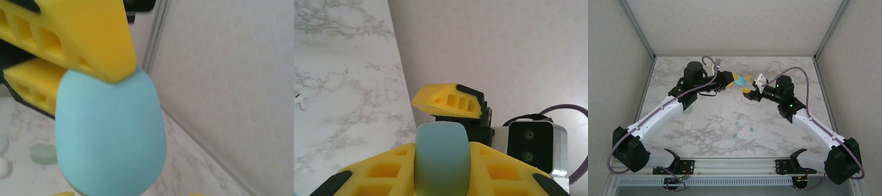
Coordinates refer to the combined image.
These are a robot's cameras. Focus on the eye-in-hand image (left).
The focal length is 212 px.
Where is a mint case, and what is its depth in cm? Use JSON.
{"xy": [43, 152], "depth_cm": 45.3}
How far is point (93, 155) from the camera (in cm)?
7.5
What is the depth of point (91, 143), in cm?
7.5
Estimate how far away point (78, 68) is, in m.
0.08
